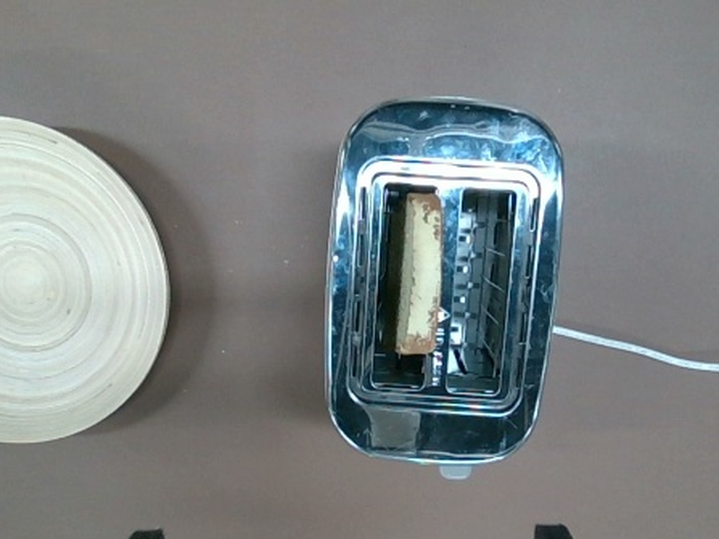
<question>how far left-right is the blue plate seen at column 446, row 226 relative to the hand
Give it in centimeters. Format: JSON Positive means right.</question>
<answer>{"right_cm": null}</answer>
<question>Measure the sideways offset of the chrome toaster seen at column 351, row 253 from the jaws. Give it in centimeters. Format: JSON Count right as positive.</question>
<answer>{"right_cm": -1.4}</answer>
